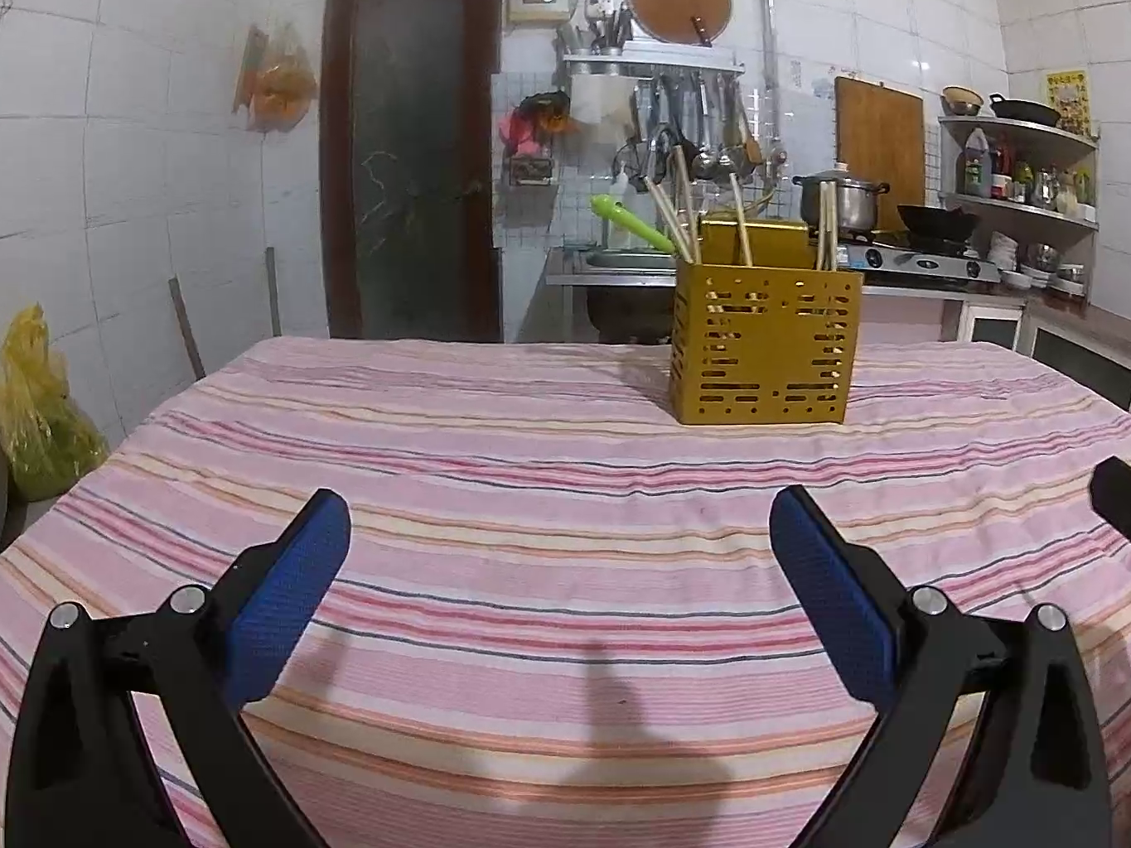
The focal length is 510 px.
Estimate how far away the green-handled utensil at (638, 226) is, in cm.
42.8
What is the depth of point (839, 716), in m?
0.14
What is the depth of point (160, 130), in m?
1.00
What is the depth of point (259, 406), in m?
0.39
